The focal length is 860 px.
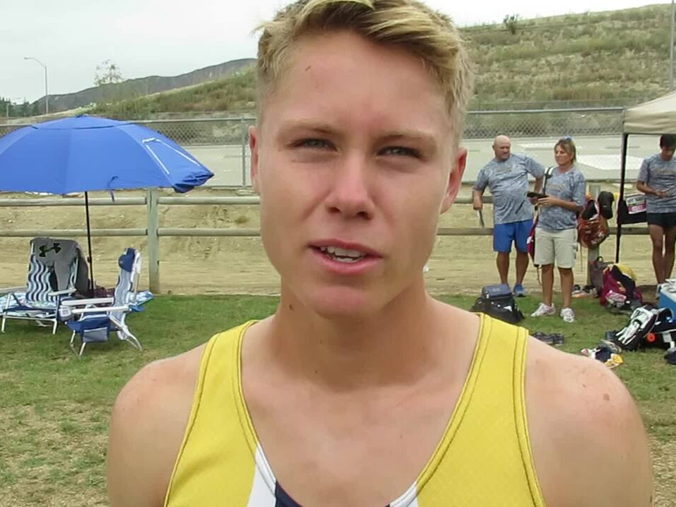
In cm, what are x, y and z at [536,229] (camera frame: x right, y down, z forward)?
(199, -24, 875)

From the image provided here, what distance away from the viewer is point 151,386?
4.20 ft

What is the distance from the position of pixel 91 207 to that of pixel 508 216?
9.12m

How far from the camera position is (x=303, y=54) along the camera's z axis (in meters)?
1.08

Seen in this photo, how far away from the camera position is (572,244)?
28.0ft

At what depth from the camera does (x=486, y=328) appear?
126 cm

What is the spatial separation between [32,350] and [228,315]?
2.03 m

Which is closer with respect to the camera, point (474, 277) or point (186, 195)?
point (474, 277)

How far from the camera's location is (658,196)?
368 inches

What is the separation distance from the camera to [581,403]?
3.71ft

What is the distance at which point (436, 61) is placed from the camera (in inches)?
42.2

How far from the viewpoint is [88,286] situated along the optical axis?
29.3ft

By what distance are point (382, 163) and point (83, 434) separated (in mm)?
4563

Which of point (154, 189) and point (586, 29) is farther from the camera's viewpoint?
point (586, 29)

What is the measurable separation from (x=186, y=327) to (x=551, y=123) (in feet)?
70.6

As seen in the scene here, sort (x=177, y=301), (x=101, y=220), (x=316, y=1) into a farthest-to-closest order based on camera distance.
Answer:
(x=101, y=220), (x=177, y=301), (x=316, y=1)

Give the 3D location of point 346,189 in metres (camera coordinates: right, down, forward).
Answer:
(0.01, -0.08, 1.02)

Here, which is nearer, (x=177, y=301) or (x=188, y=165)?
(x=188, y=165)

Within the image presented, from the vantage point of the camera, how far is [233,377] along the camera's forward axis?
1.25 meters

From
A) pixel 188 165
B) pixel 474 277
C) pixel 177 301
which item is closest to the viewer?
pixel 188 165

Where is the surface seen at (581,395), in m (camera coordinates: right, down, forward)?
(0.32, 0.18, 1.14)

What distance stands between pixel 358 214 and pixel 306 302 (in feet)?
0.42

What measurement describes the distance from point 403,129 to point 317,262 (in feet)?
0.63
